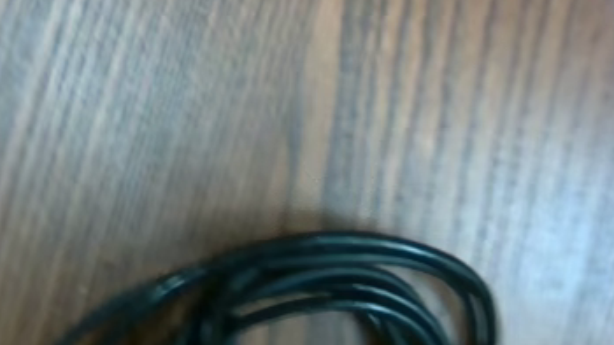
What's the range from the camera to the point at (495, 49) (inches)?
7.4 inches.
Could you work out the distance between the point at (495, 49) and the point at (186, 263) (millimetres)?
118 millimetres.
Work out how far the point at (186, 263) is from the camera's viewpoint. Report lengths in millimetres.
172 millimetres.
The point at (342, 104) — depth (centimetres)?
17.9 centimetres.
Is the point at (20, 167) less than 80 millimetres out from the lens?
No.
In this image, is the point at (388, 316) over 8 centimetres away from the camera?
Yes.
